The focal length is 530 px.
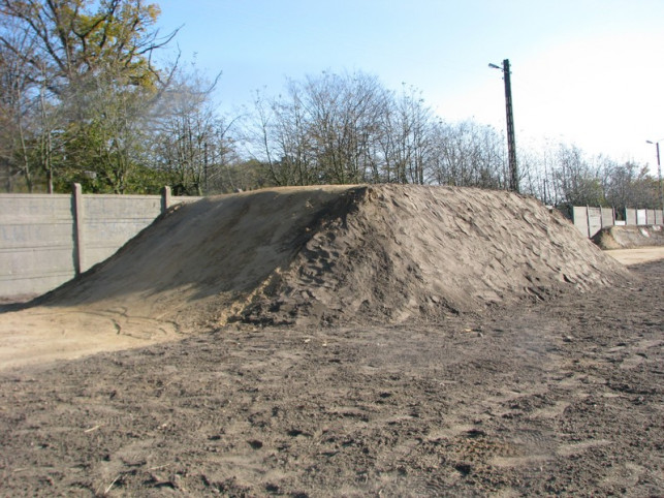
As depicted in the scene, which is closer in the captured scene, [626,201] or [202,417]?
[202,417]

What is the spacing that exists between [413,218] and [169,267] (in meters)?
4.93

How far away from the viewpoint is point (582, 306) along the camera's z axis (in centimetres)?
934

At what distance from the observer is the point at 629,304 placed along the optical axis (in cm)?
952

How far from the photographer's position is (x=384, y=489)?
9.80ft

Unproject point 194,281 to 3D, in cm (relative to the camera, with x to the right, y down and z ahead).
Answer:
(-249, 59, 966)

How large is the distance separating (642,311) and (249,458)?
7765 millimetres

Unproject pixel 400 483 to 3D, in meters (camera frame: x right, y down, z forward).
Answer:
(0.39, 1.35, 3.06)

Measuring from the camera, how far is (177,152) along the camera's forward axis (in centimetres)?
2269

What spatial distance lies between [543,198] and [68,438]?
36193mm

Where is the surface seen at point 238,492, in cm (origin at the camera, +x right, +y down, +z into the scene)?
(-53, 137, 299)

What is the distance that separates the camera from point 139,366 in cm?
580

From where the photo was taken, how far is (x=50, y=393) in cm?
491

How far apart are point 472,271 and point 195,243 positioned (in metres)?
5.67

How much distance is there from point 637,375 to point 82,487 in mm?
4839

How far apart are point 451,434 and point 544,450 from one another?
24.3 inches

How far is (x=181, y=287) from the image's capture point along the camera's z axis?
953 cm

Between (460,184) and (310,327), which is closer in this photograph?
(310,327)

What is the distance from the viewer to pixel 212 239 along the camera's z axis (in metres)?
11.1

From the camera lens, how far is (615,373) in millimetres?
5230

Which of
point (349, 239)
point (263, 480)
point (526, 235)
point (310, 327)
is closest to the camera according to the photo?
point (263, 480)

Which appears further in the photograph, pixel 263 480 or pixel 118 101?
pixel 118 101

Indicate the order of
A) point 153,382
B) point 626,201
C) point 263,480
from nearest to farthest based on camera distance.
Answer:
point 263,480, point 153,382, point 626,201
